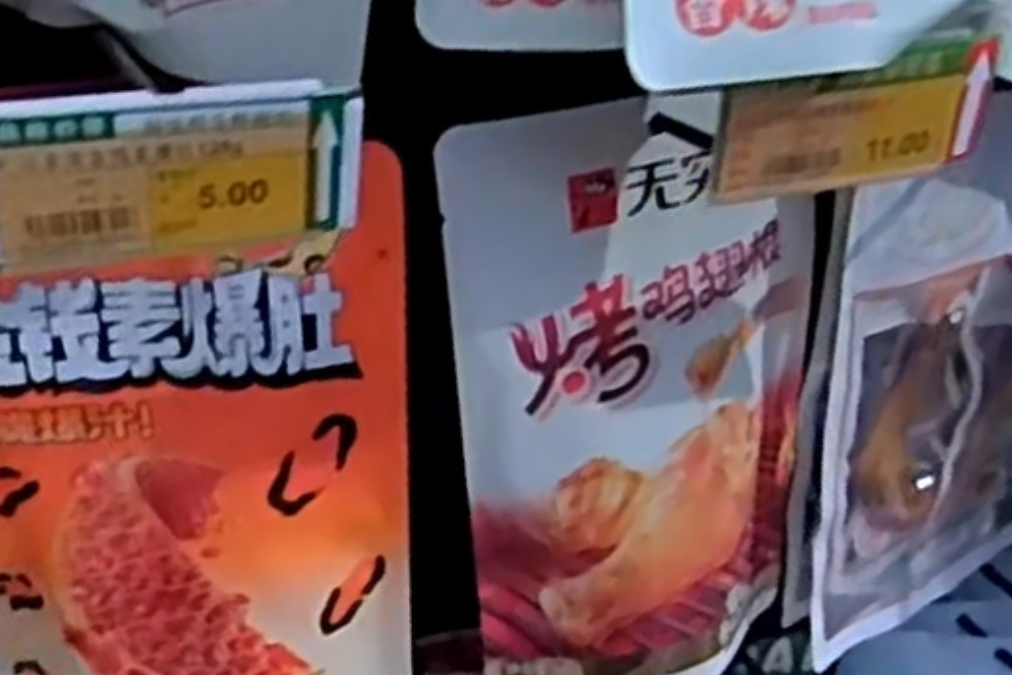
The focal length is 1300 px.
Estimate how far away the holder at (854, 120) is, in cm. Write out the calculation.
Endpoints: (714, 160), (987, 93)
Physical size ~ 8.0 cm
Size in pixels = sqrt((987 - 714)**2 + (160 - 93)**2) = 281 px
Depth = focal length * physical size / size in pixels = 1300 * 8.0 / 281 = 37.0 cm
